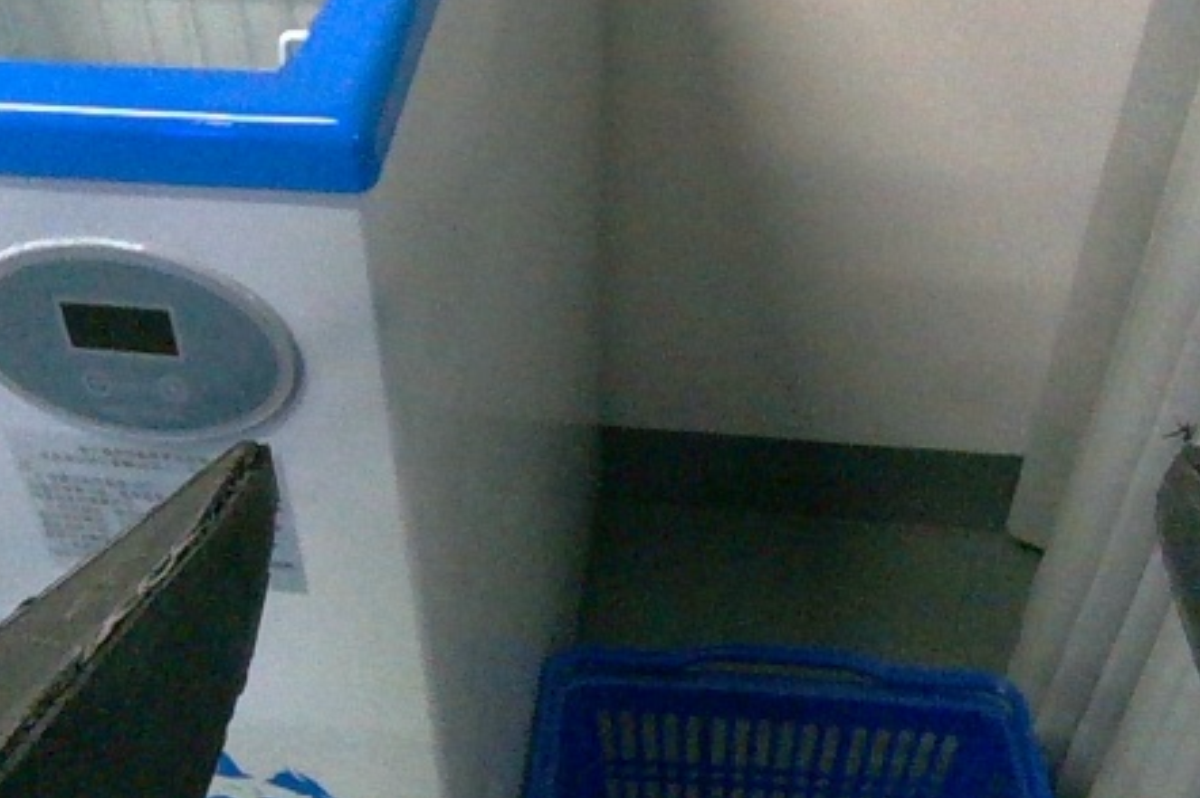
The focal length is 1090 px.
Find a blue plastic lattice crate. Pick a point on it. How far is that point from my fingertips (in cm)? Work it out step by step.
Where the fingertips would meet: at (704, 487), depth ≈ 10.0 cm
Blue plastic lattice crate: at (783, 777), depth ≈ 83.5 cm
Ahead = object depth − fingertip depth = 83.5 − 10.0 = 73.5 cm
Right of the fingertips ≈ 11.9 cm
Down from the fingertips ≈ 39.2 cm
Total distance = √(ahead² + right² + down²) = √(73.5² + 11.9² + 39.2²) = 84.1 cm
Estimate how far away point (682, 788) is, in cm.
85.1
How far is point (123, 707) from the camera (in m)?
0.075
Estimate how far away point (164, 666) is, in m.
0.079
